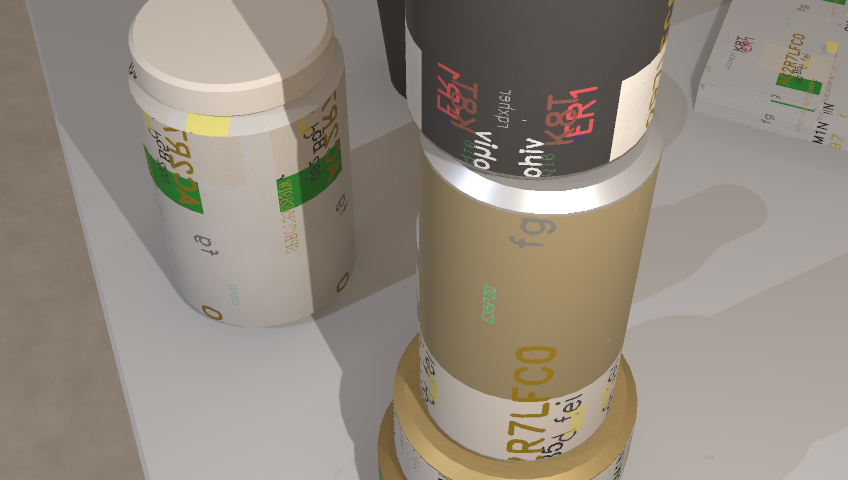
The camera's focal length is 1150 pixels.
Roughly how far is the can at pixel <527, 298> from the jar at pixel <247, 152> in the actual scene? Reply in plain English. Taking depth into account, the can at pixel <527, 298> and the jar at pixel <247, 152> are 154 mm apart.
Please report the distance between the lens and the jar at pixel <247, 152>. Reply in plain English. The image puts the jar at pixel <247, 152> at a depth of 426 mm.
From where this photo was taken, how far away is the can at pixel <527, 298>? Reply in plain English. The z-distance from the camera to the can at pixel <527, 298> is 314 mm.
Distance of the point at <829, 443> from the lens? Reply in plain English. The point at <829, 443> has a depth from the camera of 465 mm.
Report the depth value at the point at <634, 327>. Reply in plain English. Measured from the camera, the point at <634, 327> is 507 mm away.
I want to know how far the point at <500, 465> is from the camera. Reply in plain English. Looking through the camera, the point at <500, 465> is about 377 mm away.
